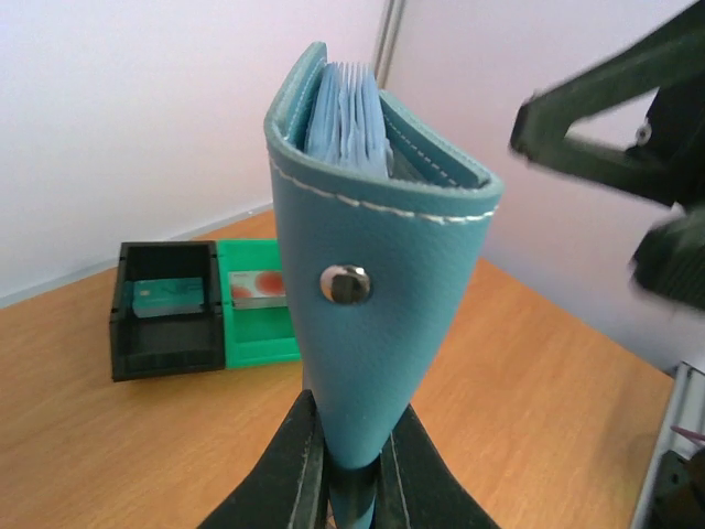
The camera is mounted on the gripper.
distance from camera to the pale teal card at (169, 295)?
1) 0.21 m
2) 0.35 m
3) 0.13 m
4) 0.59 m

4)

Which object has the greater depth, the point at (104, 250) or the point at (324, 117)?
1) the point at (104, 250)
2) the point at (324, 117)

1)

Guess how far the point at (203, 463) is from the lens.
1) 0.44 m
2) 0.26 m

1)

I'm trying to figure out if the point at (678, 183) or the point at (65, 321) is closer to the camera. Which?
1) the point at (65, 321)
2) the point at (678, 183)

2)

What's the camera depth reading for the point at (248, 44)?
1) 1.34 m
2) 0.63 m

2)

Not the pixel distance, the real one: how far is the pale teal card at (169, 295) from the point at (248, 44)?
1) 0.84 m
2) 0.57 m
3) 0.38 m

3)

The point at (618, 92) — depth?
1) 0.03 m
2) 0.12 m
3) 0.06 m
4) 0.02 m

2)

